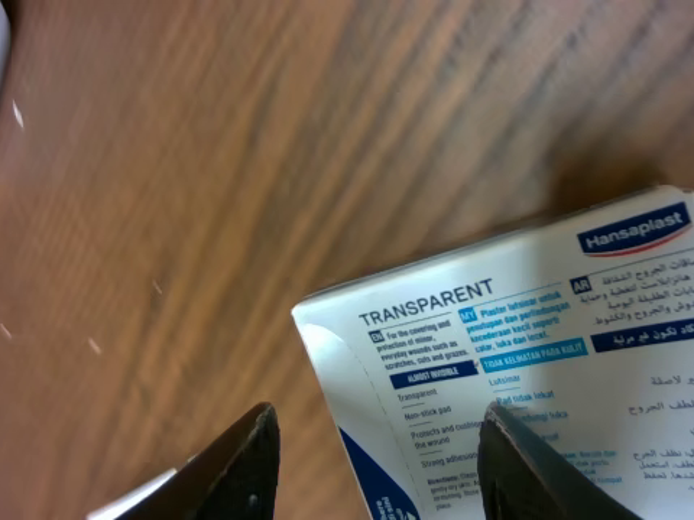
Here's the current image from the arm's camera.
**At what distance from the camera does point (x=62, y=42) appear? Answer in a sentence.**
From the lens, point (x=62, y=42) is about 15.9 centimetres away.

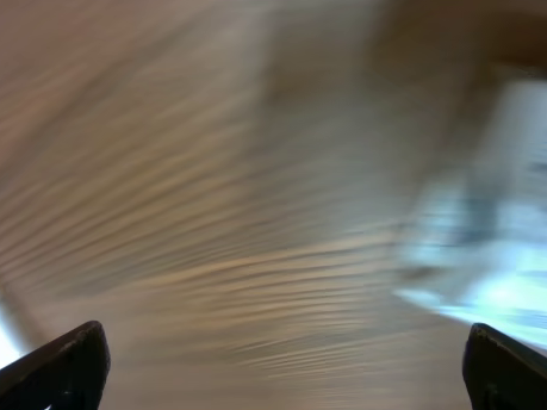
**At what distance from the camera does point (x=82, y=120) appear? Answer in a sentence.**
From the lens, point (x=82, y=120) is about 19.1 centimetres away.

